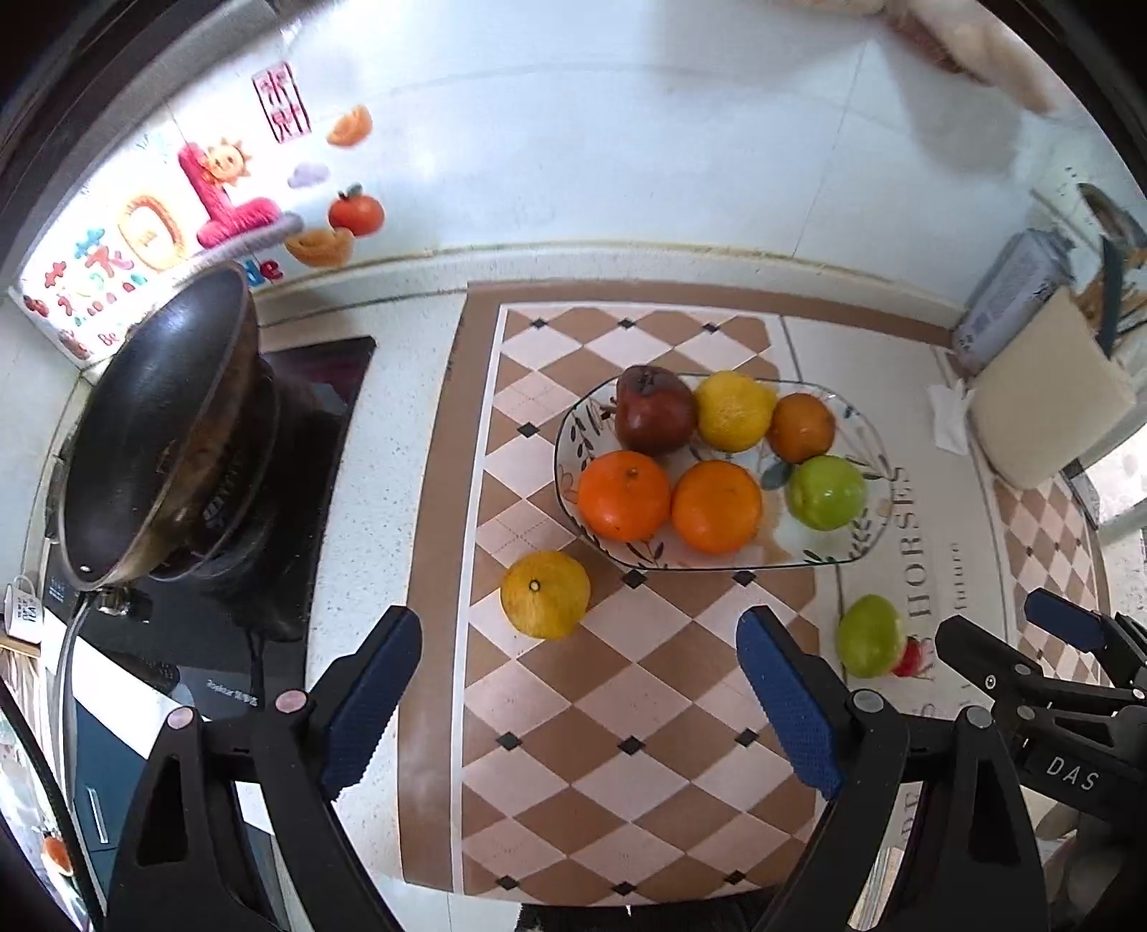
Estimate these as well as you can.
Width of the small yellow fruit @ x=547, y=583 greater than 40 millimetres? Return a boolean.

True

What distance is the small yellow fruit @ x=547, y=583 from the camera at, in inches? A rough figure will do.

The depth is 10 inches.

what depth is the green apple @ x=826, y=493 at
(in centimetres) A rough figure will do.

Estimated at 27 centimetres.

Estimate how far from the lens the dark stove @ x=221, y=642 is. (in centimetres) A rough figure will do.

28 centimetres or so.

